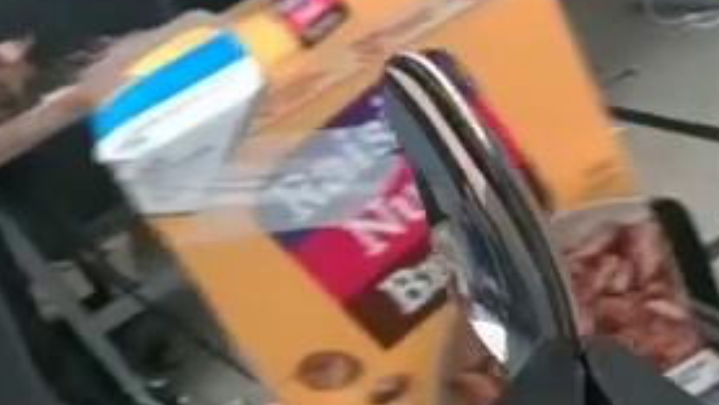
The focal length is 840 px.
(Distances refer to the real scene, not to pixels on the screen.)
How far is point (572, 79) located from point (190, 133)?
164mm

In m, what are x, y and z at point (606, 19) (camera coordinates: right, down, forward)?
(1.137, -0.841, 3.738)

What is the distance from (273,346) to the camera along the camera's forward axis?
1.264 ft

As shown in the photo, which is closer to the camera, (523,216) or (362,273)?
(523,216)

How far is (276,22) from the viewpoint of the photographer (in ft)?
1.100

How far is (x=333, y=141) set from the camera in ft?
1.170

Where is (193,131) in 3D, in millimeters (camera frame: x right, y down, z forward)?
(-63, -28, 343)

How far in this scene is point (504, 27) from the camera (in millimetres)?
352

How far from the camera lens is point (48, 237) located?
2.654 metres

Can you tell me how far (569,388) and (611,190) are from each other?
1.047 feet

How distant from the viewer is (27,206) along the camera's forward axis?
8.537 ft

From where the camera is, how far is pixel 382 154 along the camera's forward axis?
14.32 inches

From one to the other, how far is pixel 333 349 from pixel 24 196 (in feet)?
7.930

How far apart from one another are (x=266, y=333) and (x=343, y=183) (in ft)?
0.254

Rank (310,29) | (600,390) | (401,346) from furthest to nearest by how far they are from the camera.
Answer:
(401,346) → (310,29) → (600,390)

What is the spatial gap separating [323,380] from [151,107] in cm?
14.6

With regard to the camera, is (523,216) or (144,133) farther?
(144,133)

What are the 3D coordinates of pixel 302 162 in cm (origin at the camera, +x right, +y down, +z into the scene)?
(-2.2, -1.6, 35.8)

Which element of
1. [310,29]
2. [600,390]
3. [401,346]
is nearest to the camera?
[600,390]

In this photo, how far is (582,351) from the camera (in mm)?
96

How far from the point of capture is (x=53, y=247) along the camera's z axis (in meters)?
2.664

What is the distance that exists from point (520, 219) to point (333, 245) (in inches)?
11.01
